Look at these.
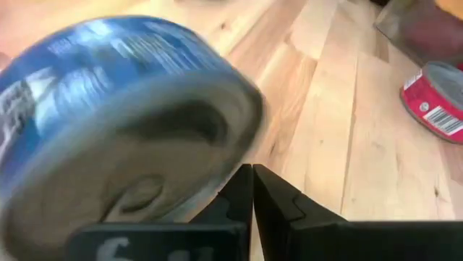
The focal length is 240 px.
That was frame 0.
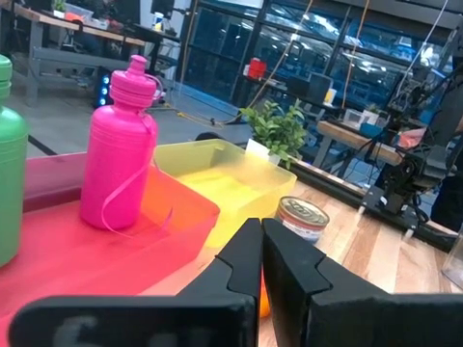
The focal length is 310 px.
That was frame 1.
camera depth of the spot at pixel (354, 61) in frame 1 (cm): 406.2
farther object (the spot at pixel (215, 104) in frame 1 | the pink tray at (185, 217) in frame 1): spot at pixel (215, 104) in frame 1
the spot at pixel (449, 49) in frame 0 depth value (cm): 29.4
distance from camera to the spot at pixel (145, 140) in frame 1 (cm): 34.3
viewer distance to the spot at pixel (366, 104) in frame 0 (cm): 22.8
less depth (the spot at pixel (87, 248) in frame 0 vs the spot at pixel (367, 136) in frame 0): spot at pixel (87, 248) in frame 0
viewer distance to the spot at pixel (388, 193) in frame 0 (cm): 16.8
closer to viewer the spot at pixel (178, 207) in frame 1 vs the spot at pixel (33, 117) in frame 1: spot at pixel (178, 207) in frame 1
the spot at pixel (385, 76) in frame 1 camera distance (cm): 392.4
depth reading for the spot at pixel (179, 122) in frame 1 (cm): 397.5
